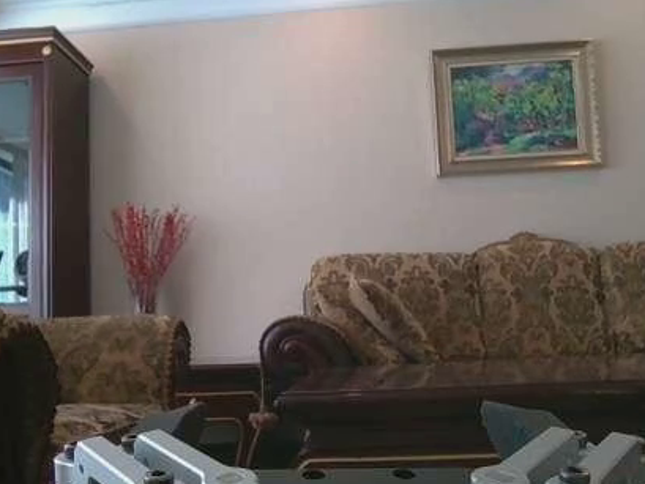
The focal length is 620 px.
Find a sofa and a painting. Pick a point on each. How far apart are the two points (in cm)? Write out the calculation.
Sofa: at (548, 300), depth ~ 254.4 cm
Painting: at (516, 104), depth ~ 293.2 cm
Gap across the image ~ 91.1 cm
Depth gap = 293.2 - 254.4 = 38.8 cm
Total distance = sqrt(gap across the image**2 + depth gap**2) = sqrt(91.1**2 + 38.8**2) = 99.0 cm
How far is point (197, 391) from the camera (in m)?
2.151
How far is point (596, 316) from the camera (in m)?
2.515
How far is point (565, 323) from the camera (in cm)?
250.9
